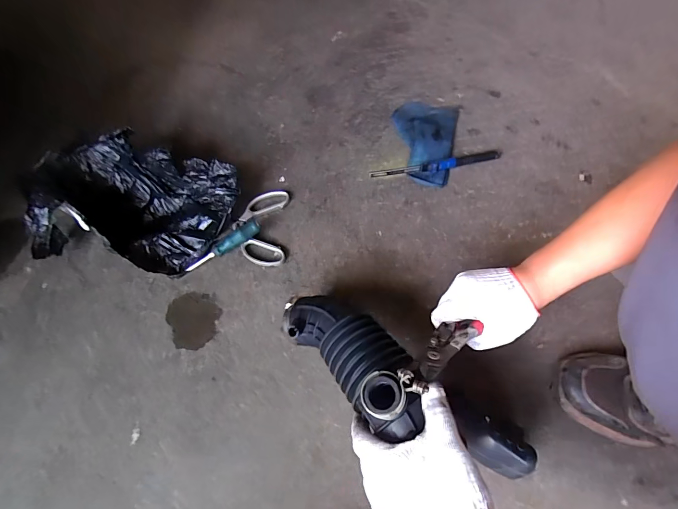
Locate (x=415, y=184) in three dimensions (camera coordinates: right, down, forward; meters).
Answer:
(0.159, -0.147, 0.723)

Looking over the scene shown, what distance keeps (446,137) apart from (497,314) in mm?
485

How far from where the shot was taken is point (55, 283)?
655mm

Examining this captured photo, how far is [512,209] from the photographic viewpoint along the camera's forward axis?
26.91 inches

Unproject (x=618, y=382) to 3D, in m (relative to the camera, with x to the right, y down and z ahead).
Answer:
(0.379, 0.174, 0.472)

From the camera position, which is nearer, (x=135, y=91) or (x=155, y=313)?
(x=155, y=313)

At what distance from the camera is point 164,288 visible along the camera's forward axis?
633mm

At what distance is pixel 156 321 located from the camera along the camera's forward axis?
0.608 metres

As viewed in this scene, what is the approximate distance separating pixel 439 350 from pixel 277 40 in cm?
109.4

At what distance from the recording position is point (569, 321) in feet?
1.856

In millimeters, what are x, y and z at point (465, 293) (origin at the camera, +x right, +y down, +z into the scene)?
(162, 50, 443)

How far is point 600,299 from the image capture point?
1.859 feet

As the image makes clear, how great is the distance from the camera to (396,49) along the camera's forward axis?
1043 mm

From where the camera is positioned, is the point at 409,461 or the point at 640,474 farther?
the point at 640,474

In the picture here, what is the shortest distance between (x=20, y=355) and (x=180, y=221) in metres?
0.344

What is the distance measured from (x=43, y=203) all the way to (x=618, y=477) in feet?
3.202

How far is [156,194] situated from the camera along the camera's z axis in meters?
0.720

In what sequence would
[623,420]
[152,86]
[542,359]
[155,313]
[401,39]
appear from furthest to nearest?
[401,39] → [152,86] → [155,313] → [542,359] → [623,420]

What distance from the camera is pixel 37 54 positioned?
100.5 centimetres

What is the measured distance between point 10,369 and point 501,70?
4.125ft

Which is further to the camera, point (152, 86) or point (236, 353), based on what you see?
point (152, 86)

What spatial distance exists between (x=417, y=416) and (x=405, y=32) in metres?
1.166

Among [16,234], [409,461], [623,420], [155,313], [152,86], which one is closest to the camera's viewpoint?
[409,461]
